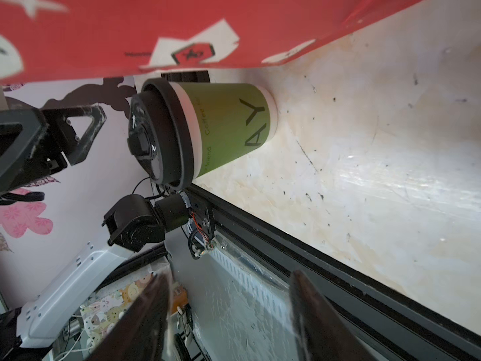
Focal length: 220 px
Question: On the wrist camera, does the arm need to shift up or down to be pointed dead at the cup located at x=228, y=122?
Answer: Needs to go up.

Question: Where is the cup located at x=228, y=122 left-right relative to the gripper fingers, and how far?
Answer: Estimate: 0.003 m right.

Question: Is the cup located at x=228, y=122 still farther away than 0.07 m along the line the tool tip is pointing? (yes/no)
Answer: Yes

